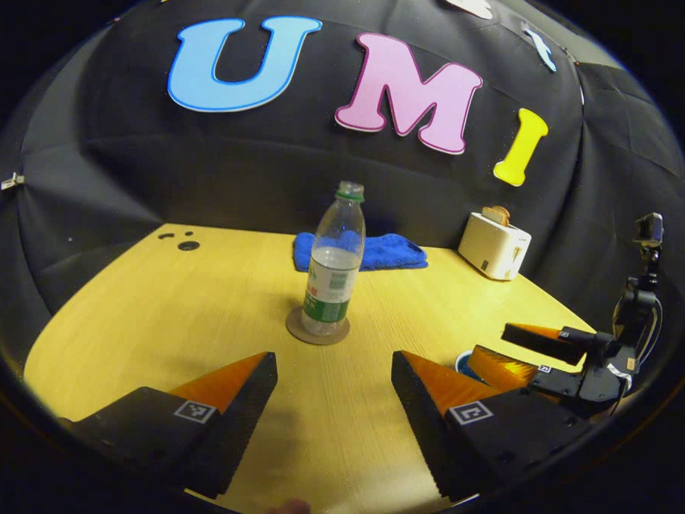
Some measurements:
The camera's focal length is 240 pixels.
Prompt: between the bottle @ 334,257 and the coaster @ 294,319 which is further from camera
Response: the coaster

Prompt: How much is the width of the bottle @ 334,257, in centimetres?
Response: 5.9 cm

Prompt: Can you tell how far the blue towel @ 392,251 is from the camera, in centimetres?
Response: 59.6 cm

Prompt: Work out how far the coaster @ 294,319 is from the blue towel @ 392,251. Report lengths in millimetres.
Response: 340 mm

